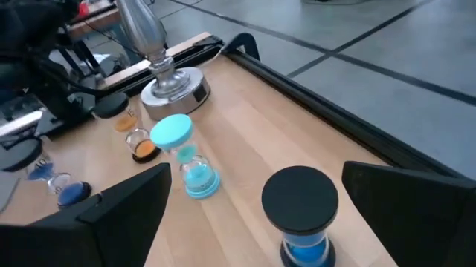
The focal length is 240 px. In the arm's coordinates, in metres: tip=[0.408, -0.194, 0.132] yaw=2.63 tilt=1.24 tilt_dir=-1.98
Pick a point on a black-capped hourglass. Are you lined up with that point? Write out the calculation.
Black-capped hourglass: at (301, 196)
Where the gripper would land if lowered vertically: (278, 226)
Gap right in the picture ≈ 0.017 m
Gap up in the picture ≈ 0.017 m
Picture right, in the arm's axes = (cos(yaw), sin(yaw)) = (cos(2.63), sin(2.63)) = (-0.872, 0.490)
Picture up, in the arm's axes = (-sin(yaw), cos(yaw)) = (-0.490, -0.872)
Move = gap right × picture right + gap up × picture up = 0.017 × (-0.872, 0.490) + 0.017 × (-0.490, -0.872) = (-0.023, -0.006) m
New position = tip + move = (0.408, -0.194) + (-0.023, -0.006) = (0.385, -0.200) m
Distance to move = √((-0.023)² + (-0.006)²) = 0.024 m
Lined up (within 0.02 m)? 0.024 ≥ 0.02, so no
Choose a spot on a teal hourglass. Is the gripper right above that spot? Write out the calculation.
Teal hourglass: at (187, 157)
Where the gripper would land if lowered vertically: (278, 226)
Gap right in the picture ≈ -0.091 m
Gap up in the picture ≈ 0.111 m
Picture right, in the arm's axes = (cos(yaw), sin(yaw)) = (cos(2.63), sin(2.63)) = (-0.872, 0.490)
Picture up, in the arm's axes = (-sin(yaw), cos(yaw)) = (-0.490, -0.872)
Move = gap right × picture right + gap up × picture up = -0.091 × (-0.872, 0.490) + 0.111 × (-0.490, -0.872) = (0.025, -0.141) m
New position = tip + move = (0.408, -0.194) + (0.025, -0.141) = (0.433, -0.335) m
Distance to move = √(0.025² + (-0.141)²) = 0.143 m
Lined up (within 0.02 m)? 0.143 ≥ 0.02, so no
